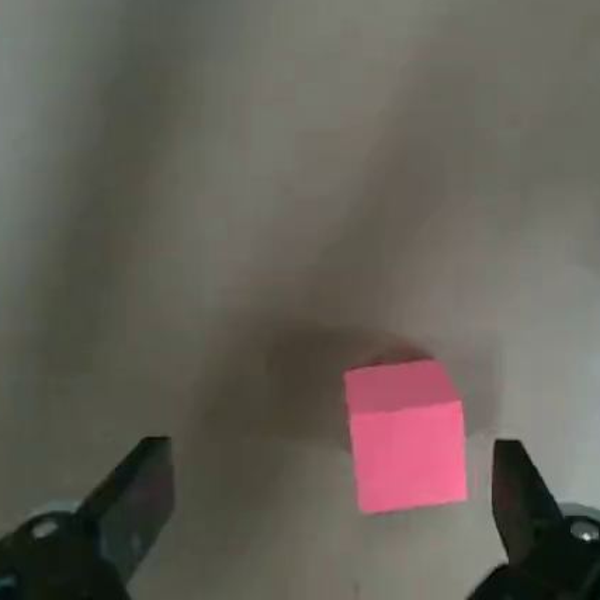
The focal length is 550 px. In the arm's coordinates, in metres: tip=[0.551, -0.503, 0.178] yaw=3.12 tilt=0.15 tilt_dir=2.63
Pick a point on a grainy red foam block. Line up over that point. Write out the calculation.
Grainy red foam block: at (408, 427)
Where the gripper would land: (317, 297)
Gap right in the image ≈ 0.043 m
Gap up in the image ≈ -0.053 m
Image right, in the arm's axes = (cos(yaw), sin(yaw)) = (cos(3.12), sin(3.12)) = (-1.000, 0.022)
Image up, in the arm's axes = (-sin(yaw), cos(yaw)) = (-0.022, -1.000)
Move = gap right × image right + gap up × image up = 0.043 × (-1.000, 0.022) + (-0.053) × (-0.022, -1.000) = (-0.042, 0.054) m
Goal = tip + move = (0.551, -0.503) + (-0.042, 0.054) = (0.509, -0.449) m
Distance to move = √((-0.042)² + 0.054²) = 0.068 m
Lined up before the move (within 0.02 m)? 0.068 ≥ 0.02, so no
